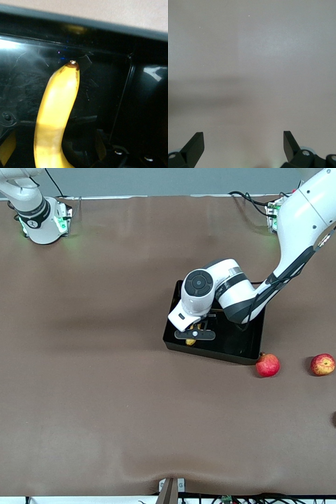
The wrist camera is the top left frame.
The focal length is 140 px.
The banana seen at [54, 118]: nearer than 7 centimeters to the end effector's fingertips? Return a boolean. true
